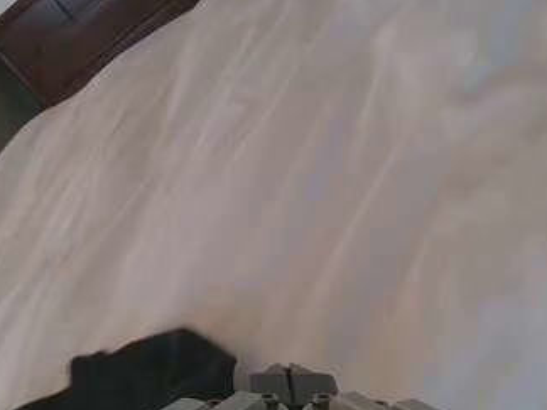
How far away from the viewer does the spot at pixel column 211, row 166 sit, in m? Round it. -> Around 0.63 m.
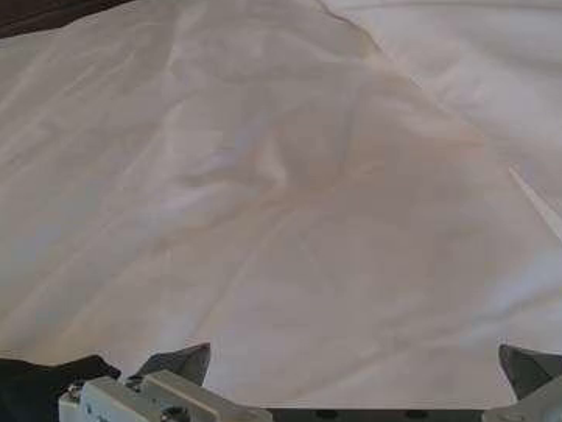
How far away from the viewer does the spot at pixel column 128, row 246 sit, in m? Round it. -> Around 0.48 m.
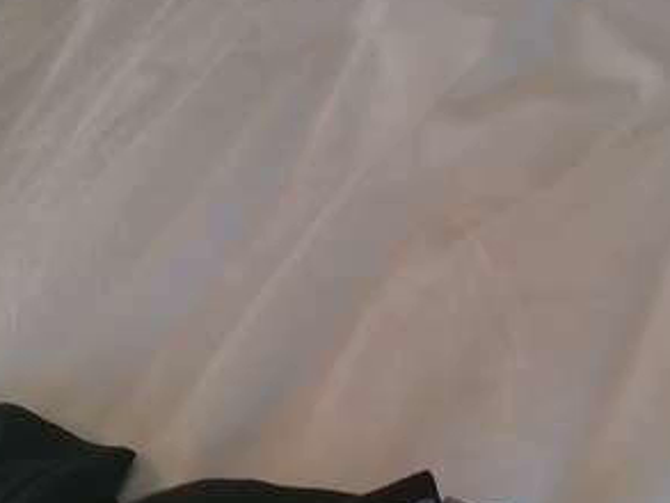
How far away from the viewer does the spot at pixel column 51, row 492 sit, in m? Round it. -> Around 0.30 m.
